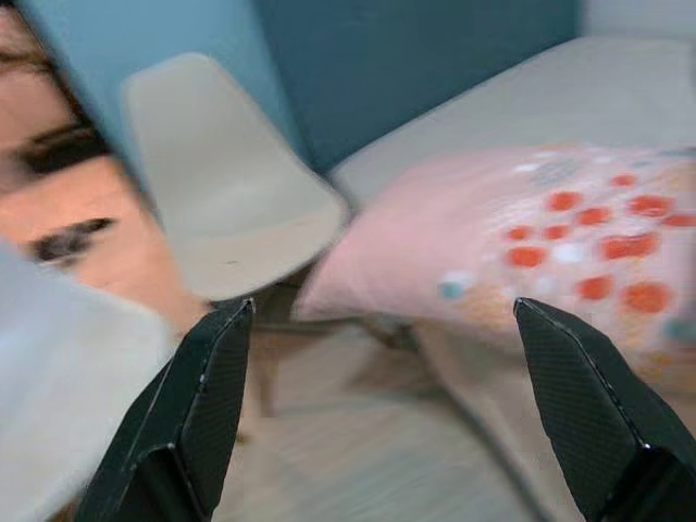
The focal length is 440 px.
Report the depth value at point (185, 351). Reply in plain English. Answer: From the viewpoint of this photo, point (185, 351) is 85 mm away.
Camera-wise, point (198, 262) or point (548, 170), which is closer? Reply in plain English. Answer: From the camera's viewpoint, the closer of point (198, 262) and point (548, 170) is point (548, 170).
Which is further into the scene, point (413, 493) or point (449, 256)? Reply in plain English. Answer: Of point (413, 493) and point (449, 256), the more distant from the viewpoint is point (413, 493).
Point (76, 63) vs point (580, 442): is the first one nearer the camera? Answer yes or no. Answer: No
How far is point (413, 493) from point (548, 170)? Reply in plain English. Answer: The real-world distance between point (413, 493) and point (548, 170) is approximately 656 mm.
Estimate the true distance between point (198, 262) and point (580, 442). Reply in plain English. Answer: The real-world distance between point (198, 262) and point (580, 442) is approximately 886 mm.
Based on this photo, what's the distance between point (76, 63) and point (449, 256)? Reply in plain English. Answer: Straight-line distance, point (76, 63) to point (449, 256): 896 mm.
